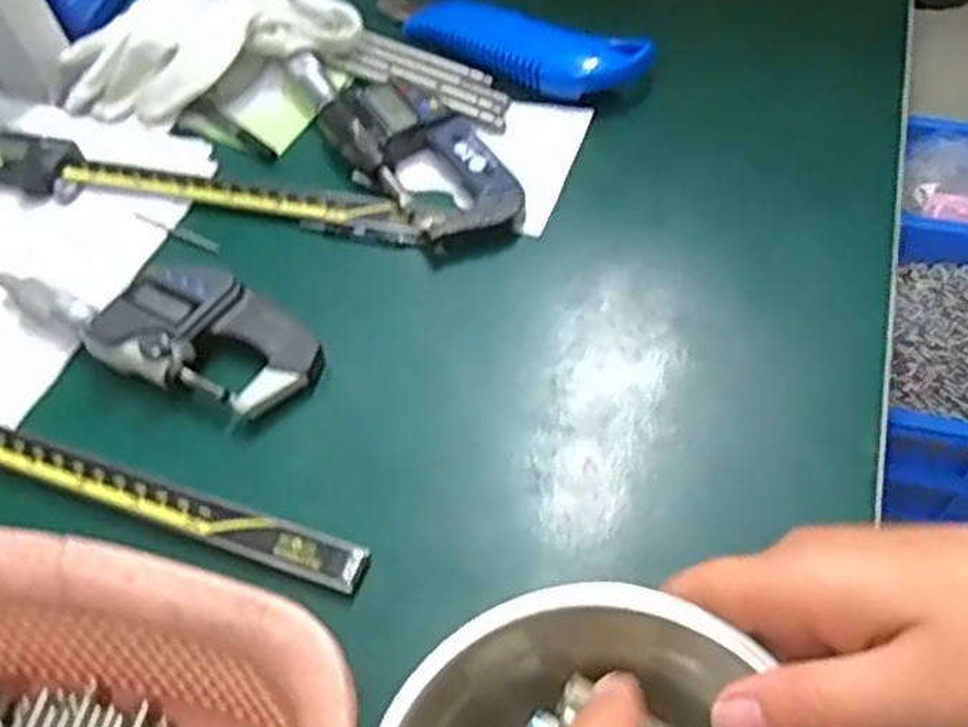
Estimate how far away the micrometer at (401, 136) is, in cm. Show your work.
Edge pixels: (286, 62), (516, 229)
Real size ≈ 13.6 cm
Size in pixels = √((516 − 286)² + (229 − 62)²) = 284 px
Focal length ≈ 900 px
Depth = focal length × real size / size in pixels = 900 × 13.6 / 284 = 43.1 cm
